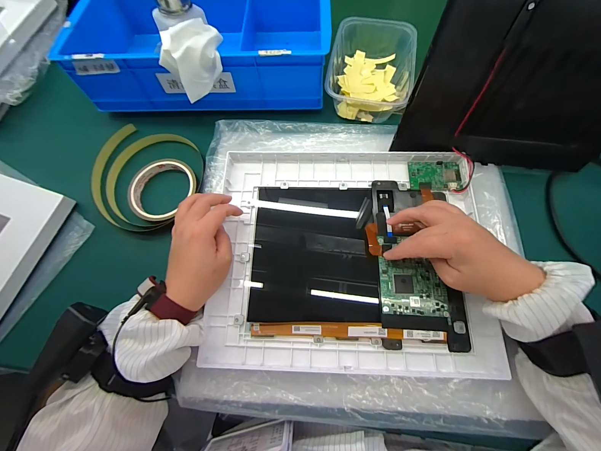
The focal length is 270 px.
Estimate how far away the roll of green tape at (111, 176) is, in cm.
36.6
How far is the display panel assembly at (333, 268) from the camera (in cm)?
30.9
